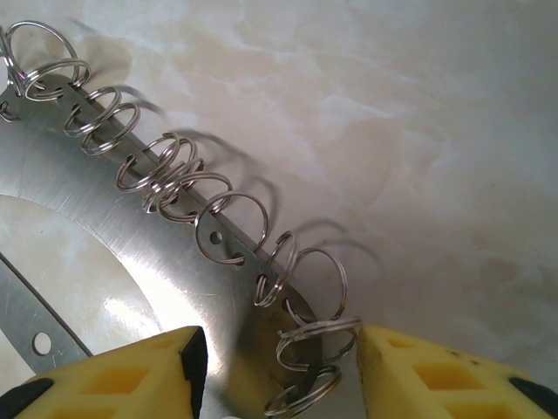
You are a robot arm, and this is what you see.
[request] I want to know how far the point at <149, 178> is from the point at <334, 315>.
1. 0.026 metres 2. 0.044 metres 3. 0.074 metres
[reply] 3. 0.074 metres
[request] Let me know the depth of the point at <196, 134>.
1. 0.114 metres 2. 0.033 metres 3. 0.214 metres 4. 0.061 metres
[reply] 1. 0.114 metres
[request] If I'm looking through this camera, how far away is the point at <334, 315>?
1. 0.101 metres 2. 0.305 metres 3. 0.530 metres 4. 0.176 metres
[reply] 1. 0.101 metres
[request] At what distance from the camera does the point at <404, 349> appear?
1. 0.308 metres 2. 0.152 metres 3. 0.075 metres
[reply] 3. 0.075 metres
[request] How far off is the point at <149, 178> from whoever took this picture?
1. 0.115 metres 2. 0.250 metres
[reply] 1. 0.115 metres
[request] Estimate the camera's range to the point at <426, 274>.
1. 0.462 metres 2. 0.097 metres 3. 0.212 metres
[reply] 2. 0.097 metres
